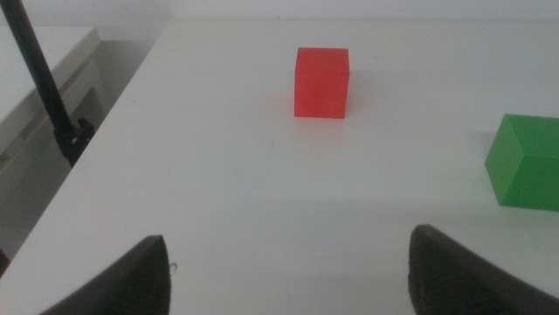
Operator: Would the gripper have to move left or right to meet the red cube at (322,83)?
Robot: right
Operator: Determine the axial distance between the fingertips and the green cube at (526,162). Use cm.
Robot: 15.5
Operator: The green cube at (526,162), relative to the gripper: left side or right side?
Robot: right
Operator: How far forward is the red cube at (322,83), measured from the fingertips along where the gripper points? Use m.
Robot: 0.270
